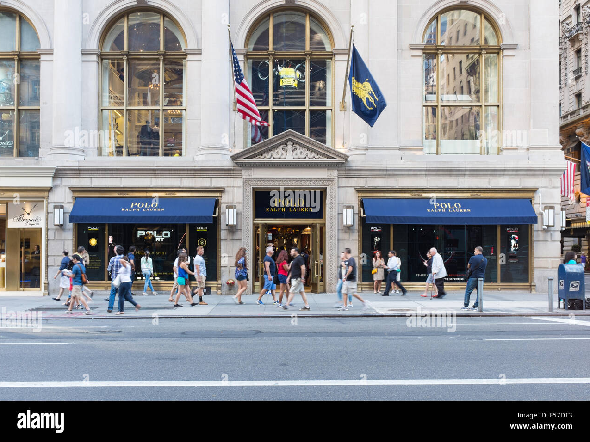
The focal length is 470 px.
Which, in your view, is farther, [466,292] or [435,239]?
[435,239]

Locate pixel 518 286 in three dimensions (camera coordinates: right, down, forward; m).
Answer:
(9.29, 2.74, 19.55)

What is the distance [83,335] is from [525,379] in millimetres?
9188

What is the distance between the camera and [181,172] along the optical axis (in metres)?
19.6

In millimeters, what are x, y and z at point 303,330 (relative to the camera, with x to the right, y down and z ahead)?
(213, 2657, 11422)

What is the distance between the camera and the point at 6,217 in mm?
19884

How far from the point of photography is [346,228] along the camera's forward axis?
63.8 feet

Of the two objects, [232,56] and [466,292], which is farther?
[232,56]

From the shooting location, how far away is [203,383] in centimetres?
658

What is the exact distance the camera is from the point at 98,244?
19.7m

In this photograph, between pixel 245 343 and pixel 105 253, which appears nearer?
pixel 245 343

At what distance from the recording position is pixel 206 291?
18857 millimetres

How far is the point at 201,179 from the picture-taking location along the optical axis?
19.6 metres

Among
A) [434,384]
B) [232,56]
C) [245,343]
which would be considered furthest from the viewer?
[232,56]

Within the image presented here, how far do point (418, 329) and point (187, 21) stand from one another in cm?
1610

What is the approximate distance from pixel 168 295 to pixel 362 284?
26.0 feet

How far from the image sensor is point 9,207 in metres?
19.9

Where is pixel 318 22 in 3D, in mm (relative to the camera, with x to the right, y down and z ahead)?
(1016, -8713, 20672)

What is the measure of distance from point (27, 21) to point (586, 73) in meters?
44.9

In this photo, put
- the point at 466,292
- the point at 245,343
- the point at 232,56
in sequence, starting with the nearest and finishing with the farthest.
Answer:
the point at 245,343
the point at 466,292
the point at 232,56

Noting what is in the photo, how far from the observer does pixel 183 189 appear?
1964cm

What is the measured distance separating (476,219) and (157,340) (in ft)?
45.2
